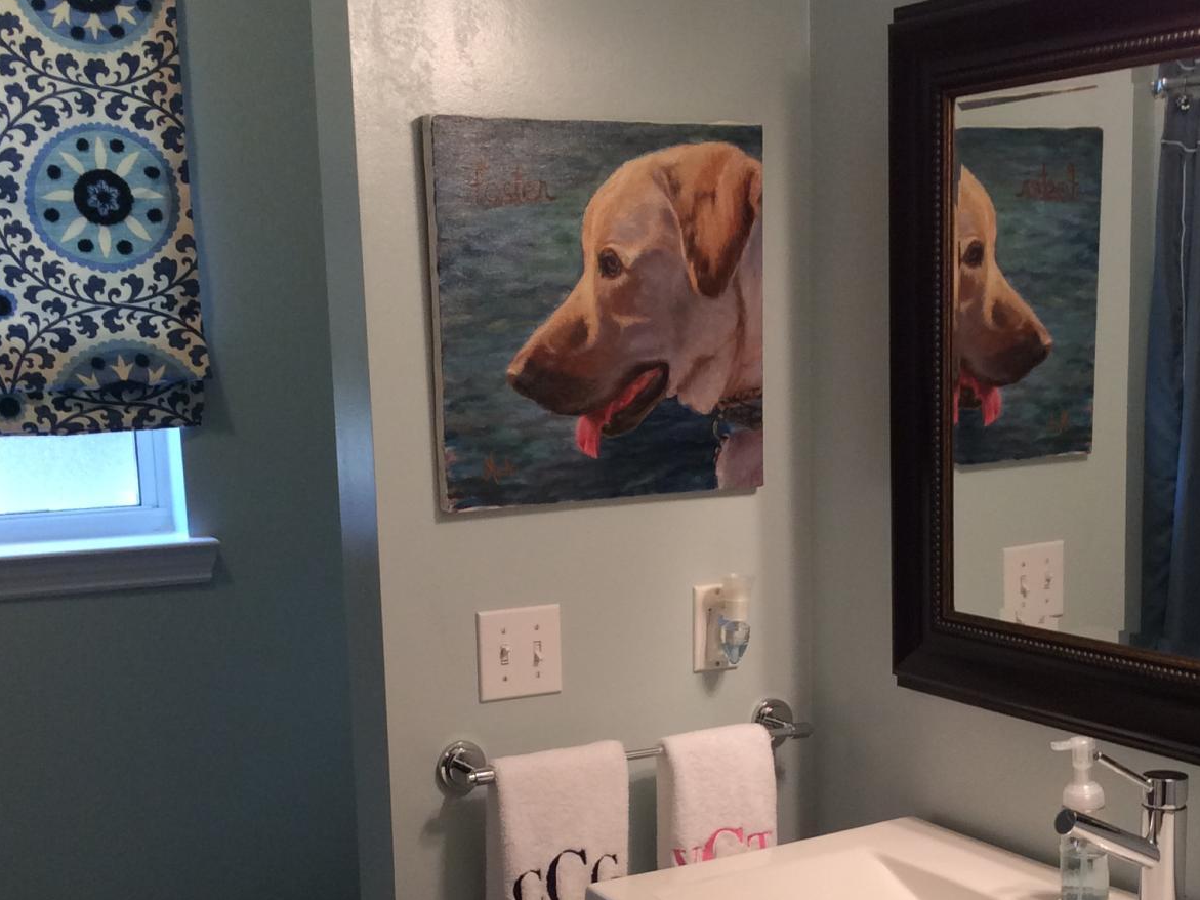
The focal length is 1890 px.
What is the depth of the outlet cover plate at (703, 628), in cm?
253.9
